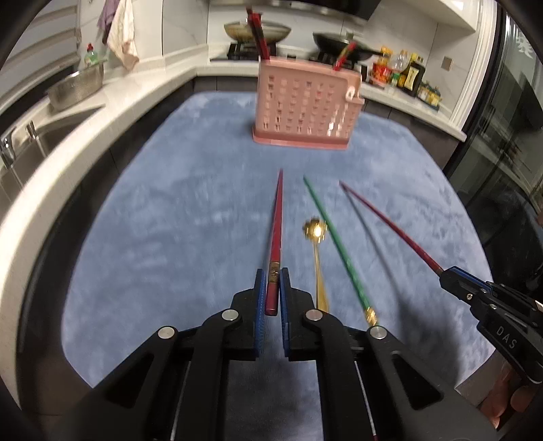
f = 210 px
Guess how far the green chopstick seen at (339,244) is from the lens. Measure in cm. It's about 23.7cm away.
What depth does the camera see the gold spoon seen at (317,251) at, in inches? Depth: 9.1in.
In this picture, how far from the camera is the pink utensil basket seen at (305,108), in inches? The camera is 11.8in from the pink utensil basket seen at (305,108).
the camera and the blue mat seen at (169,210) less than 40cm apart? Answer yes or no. yes
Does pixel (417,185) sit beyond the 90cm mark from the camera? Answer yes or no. no
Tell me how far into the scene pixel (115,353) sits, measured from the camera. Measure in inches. About 5.2in from the camera.
